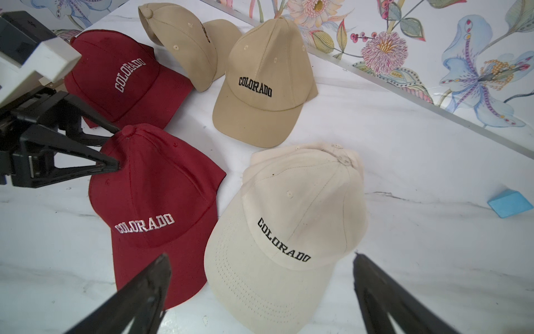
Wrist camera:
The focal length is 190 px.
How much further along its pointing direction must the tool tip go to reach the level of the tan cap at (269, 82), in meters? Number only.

0.304

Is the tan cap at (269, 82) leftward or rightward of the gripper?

right

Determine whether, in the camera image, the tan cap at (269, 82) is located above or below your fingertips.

above

